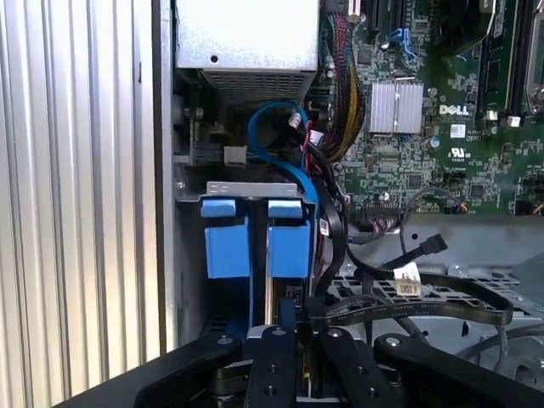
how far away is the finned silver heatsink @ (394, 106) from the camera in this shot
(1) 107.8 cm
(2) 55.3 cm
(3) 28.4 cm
3
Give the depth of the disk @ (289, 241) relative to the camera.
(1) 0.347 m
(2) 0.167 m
2
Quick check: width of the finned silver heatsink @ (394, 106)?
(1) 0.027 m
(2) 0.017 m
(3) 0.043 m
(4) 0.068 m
3
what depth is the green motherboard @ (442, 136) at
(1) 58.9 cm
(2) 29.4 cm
2
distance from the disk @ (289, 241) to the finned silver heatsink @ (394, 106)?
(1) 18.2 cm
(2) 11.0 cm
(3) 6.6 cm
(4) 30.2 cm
1
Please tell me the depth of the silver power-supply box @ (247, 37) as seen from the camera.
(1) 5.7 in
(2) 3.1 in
1
